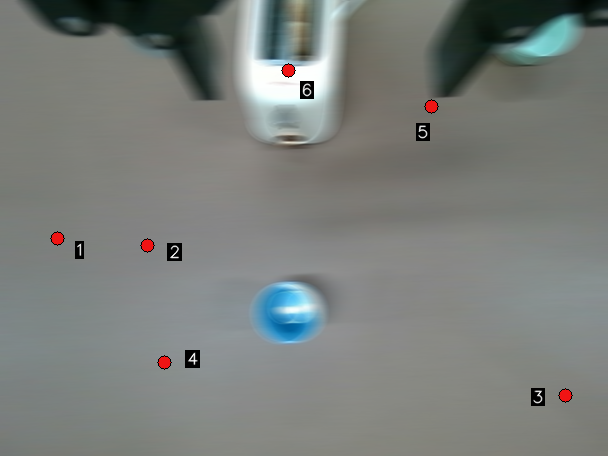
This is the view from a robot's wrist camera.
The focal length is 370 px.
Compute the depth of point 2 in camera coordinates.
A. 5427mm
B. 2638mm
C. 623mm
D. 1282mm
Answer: C
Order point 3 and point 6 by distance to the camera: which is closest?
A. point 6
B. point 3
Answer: A
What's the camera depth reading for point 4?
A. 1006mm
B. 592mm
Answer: B
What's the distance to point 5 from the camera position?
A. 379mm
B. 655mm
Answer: B
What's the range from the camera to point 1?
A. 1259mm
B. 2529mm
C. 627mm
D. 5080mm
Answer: C
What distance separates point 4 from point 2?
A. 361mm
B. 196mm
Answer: B
